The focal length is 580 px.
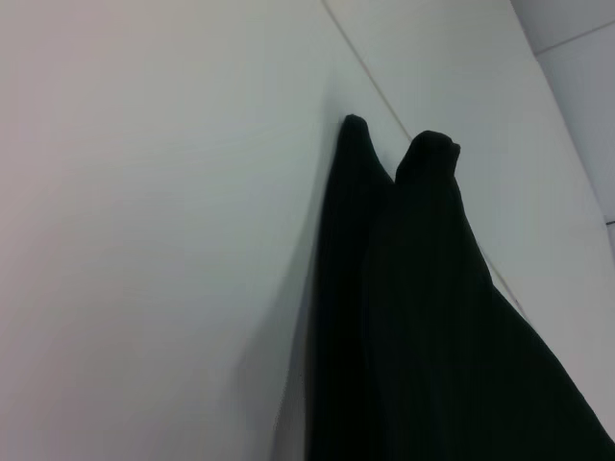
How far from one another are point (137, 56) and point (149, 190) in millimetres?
42

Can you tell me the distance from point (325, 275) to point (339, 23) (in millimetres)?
151

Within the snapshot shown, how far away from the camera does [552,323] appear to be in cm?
54.0

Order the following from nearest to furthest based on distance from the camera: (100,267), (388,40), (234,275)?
(100,267) < (234,275) < (388,40)

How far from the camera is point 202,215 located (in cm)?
18.1

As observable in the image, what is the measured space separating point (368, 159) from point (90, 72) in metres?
0.15

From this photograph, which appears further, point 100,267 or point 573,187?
point 573,187

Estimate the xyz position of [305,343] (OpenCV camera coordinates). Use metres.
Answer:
(0.002, 0.039, 0.209)

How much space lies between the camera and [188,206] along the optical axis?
17.7cm

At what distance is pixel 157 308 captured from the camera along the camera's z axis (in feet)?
0.51

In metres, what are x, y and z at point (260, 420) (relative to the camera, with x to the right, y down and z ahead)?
(-0.012, 0.057, 0.179)

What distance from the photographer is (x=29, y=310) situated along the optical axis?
0.13m

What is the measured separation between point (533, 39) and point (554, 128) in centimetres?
15.1

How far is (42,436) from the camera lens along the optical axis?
12.2 centimetres

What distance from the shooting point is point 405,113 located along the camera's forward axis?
1.184 ft

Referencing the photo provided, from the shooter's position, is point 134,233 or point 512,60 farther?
point 512,60

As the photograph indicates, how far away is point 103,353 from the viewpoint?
0.14 metres

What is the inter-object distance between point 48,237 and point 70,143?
0.086 ft

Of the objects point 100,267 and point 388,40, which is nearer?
point 100,267

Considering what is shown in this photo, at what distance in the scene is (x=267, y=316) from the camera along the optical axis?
0.640 feet

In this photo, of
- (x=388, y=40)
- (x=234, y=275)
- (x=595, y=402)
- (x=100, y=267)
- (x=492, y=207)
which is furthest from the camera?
(x=595, y=402)

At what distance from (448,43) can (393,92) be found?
173mm

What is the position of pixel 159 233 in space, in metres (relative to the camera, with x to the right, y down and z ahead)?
(-0.039, 0.000, 0.164)
